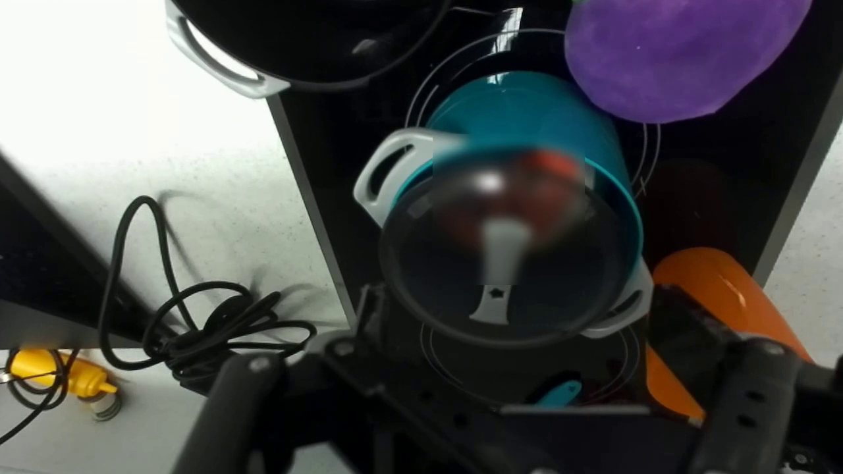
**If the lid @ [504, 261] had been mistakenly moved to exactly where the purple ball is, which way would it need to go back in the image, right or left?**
left

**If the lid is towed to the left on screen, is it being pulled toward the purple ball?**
no

